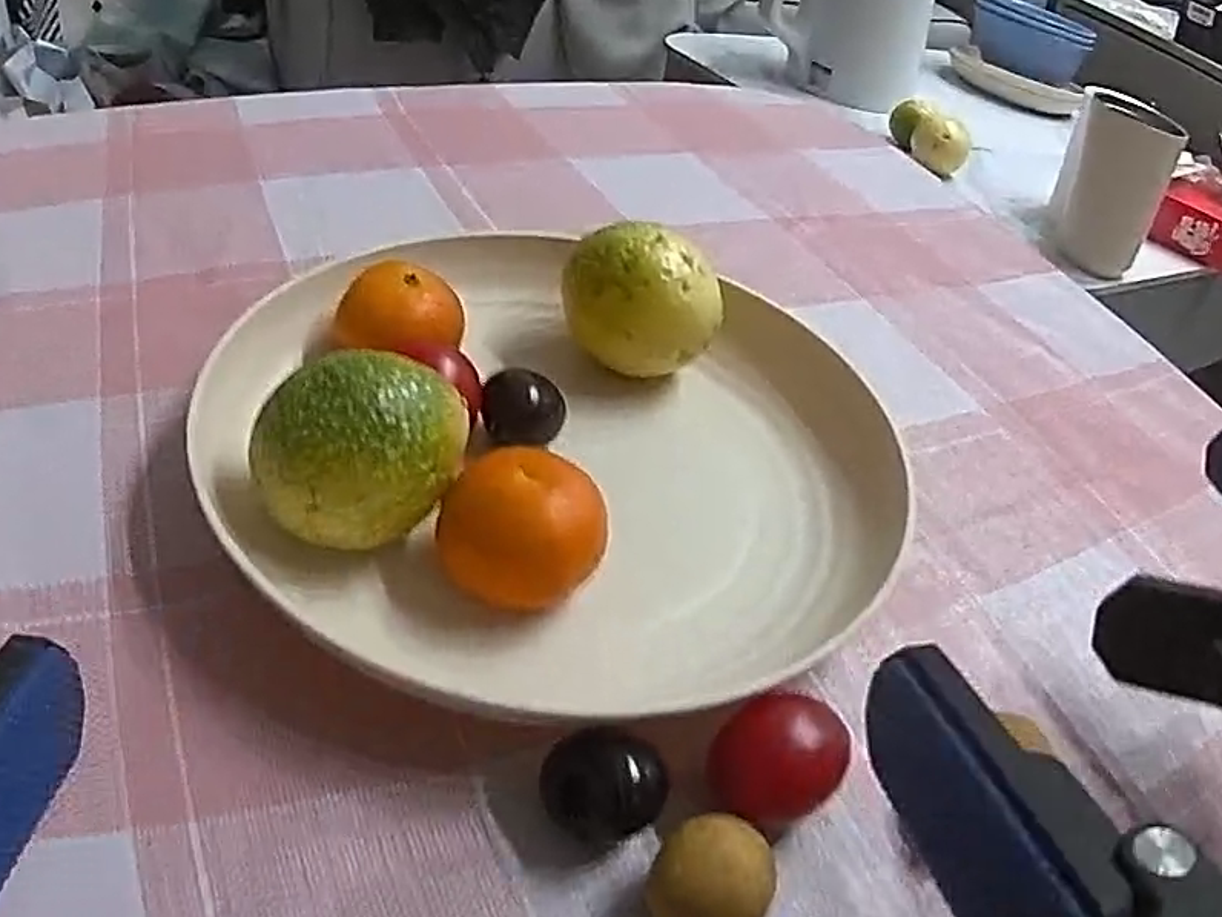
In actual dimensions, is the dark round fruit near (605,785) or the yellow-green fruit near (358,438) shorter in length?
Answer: dark round fruit
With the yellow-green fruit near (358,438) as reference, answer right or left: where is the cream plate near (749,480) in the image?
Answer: right
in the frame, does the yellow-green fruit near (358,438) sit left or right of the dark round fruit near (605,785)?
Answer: left
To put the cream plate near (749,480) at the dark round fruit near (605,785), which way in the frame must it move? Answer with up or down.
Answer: down
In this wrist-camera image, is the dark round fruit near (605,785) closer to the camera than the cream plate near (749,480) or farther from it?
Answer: closer
